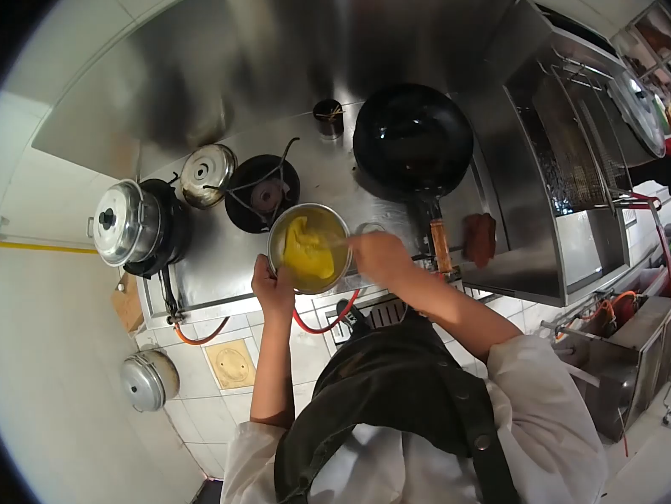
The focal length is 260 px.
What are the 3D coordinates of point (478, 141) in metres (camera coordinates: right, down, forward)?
(0.474, -0.387, 0.732)

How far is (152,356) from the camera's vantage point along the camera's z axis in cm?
147.4

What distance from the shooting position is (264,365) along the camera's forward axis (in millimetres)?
378

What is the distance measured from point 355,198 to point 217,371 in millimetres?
1444

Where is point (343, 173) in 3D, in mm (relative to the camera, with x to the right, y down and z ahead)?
(21, -247, 793)

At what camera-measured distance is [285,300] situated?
0.397 m

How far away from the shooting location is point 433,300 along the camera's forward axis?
0.329 m

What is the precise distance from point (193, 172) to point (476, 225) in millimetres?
905

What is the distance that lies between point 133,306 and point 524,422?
1936 mm

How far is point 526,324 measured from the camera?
131.7 centimetres

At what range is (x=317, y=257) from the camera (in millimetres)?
498

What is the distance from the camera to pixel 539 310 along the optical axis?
137.0cm

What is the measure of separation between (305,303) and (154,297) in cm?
81.8

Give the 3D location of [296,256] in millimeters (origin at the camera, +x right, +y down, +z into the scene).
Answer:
(-74, 8, 491)

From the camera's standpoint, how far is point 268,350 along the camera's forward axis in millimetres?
379

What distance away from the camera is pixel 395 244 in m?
0.357

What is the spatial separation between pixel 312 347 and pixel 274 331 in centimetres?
104.9

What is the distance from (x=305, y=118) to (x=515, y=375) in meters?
0.989
